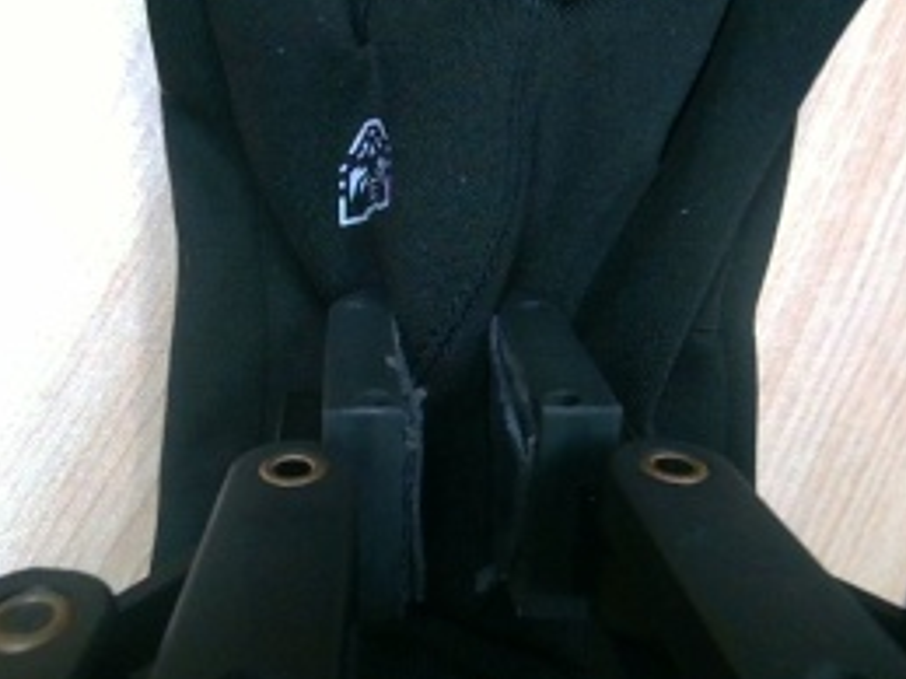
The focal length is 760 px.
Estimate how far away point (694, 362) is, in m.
0.109
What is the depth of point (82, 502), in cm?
11.6
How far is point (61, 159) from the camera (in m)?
0.118
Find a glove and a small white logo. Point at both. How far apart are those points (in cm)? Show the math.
Glove: pixel (484, 127), depth ≈ 9.8 cm
Small white logo: pixel (369, 176), depth ≈ 9.8 cm
Gap across the image ≈ 1.6 cm
Depth gap = 9.8 − 9.8 = 0.0 cm
Straight-line distance = √(gap across the image² + depth gap²) = √(1.6² + 0.0²) = 1.6 cm
